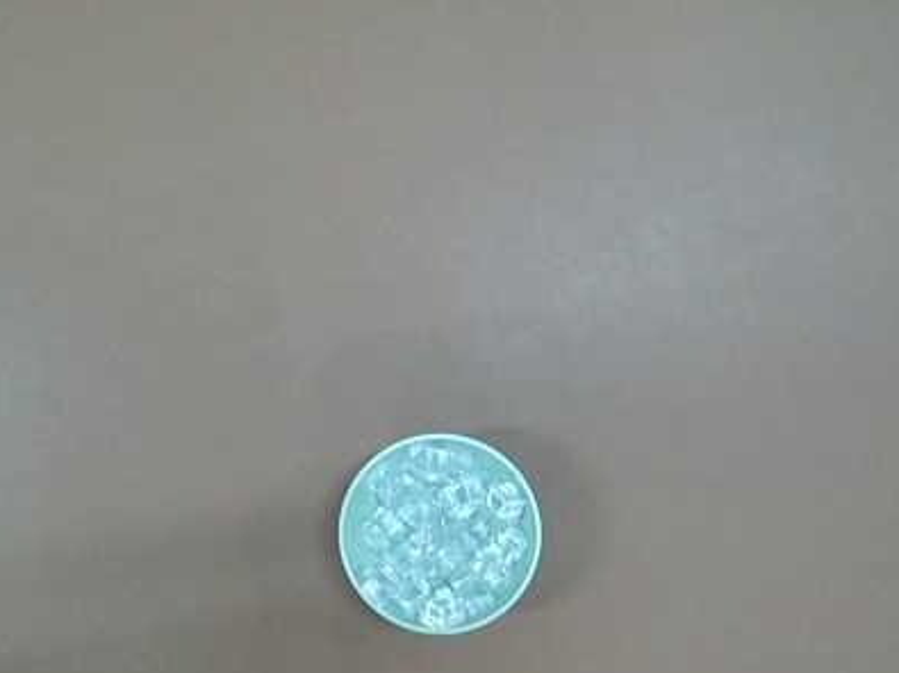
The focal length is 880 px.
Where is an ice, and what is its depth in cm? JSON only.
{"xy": [442, 537], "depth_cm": 60.3}
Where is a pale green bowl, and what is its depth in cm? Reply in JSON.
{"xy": [353, 530], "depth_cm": 59.9}
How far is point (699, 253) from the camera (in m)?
0.615
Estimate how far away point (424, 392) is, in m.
0.627
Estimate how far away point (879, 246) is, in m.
0.612
